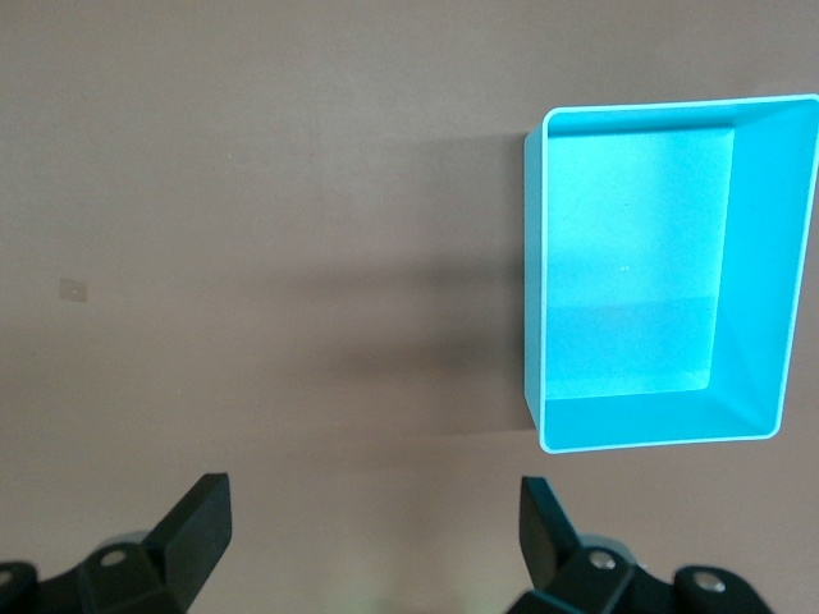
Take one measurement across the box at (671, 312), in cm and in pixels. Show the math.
Real span ≈ 31.5 cm
Edge pixels: (671, 104), (671, 443)
Span in the image = 443 − 104 = 339 px
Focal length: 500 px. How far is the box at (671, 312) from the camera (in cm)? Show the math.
Depth = focal length × real span / span in the image = 500 × 31.5 / 339 = 46.5 cm
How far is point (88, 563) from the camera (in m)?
0.104
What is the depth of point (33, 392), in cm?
55.9
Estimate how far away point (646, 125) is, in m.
0.482
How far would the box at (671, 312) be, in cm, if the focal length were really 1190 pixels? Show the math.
Depth = focal length × real span / span in the image = 1190 × 31.5 / 339 = 110.6 cm
